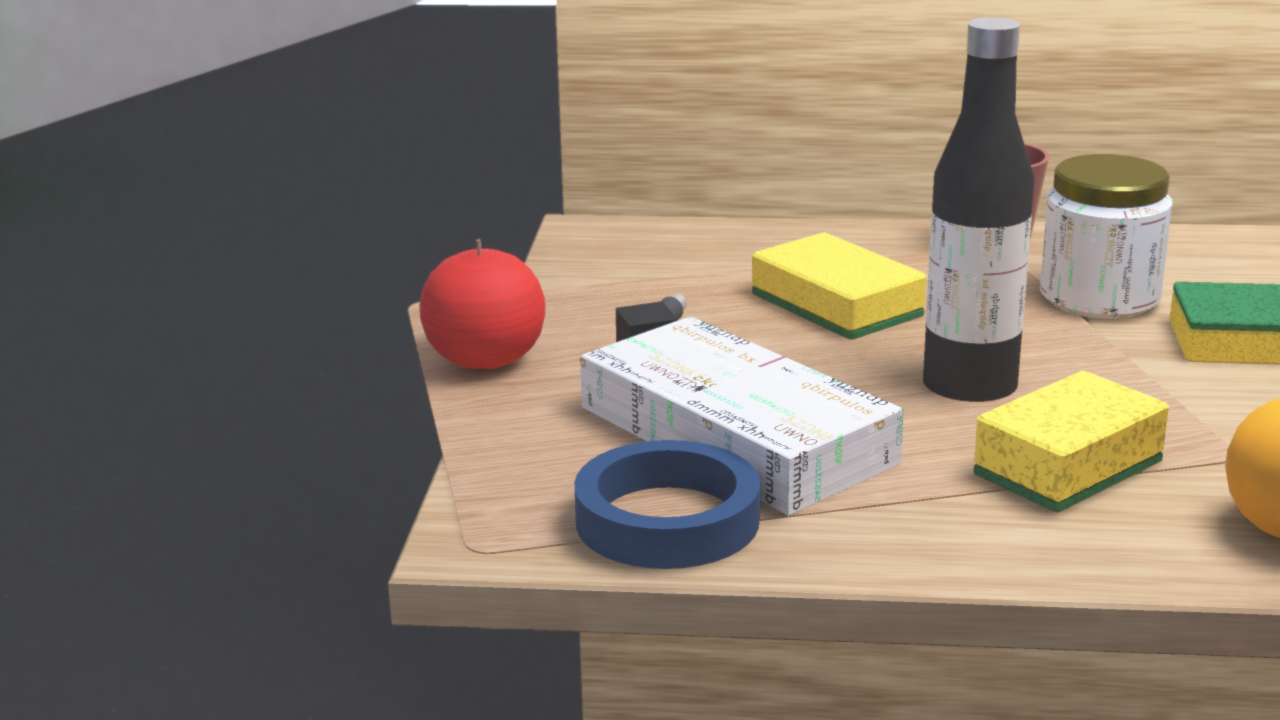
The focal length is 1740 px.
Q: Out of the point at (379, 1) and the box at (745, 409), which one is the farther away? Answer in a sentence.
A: Of the point at (379, 1) and the box at (745, 409), the more remote from the camera is the point at (379, 1).
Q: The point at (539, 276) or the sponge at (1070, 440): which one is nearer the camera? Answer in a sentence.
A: Of the sponge at (1070, 440) and the point at (539, 276), the one nearer the lens is the sponge at (1070, 440).
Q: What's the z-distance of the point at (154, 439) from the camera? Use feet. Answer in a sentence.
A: From where the picture was taken, the point at (154, 439) is about 9.2 feet away.
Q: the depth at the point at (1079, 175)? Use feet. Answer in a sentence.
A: The z-distance from the camera to the point at (1079, 175) is 3.9 feet.
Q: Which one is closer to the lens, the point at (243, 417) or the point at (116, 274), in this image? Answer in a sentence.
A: Looking at the point at (243, 417) and the point at (116, 274), what sits nearer the lens is the point at (243, 417).
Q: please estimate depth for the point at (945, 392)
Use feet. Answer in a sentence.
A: Measured from the camera, the point at (945, 392) is 3.6 feet away.
